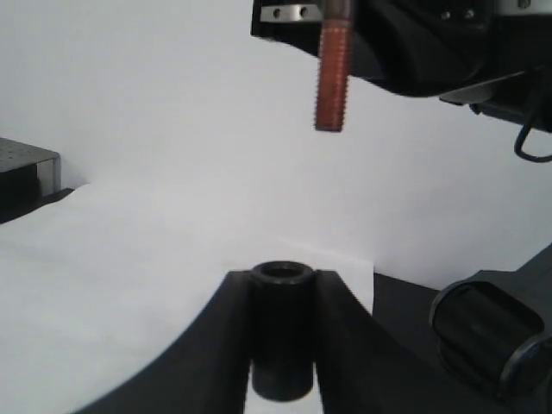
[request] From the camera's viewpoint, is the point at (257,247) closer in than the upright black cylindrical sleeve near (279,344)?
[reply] No
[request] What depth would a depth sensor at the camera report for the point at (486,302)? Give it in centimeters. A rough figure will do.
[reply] 39
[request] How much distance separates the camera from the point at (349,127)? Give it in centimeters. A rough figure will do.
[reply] 69
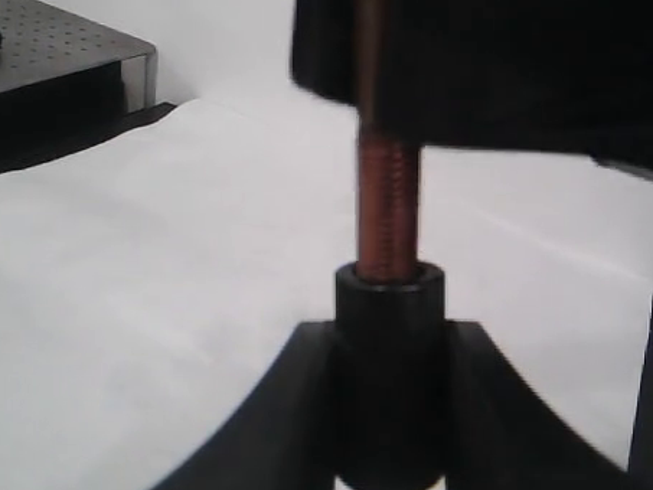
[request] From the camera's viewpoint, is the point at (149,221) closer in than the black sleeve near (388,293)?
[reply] No
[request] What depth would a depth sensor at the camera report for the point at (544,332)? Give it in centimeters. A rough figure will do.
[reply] 62
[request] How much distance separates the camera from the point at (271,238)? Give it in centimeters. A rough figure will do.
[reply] 67
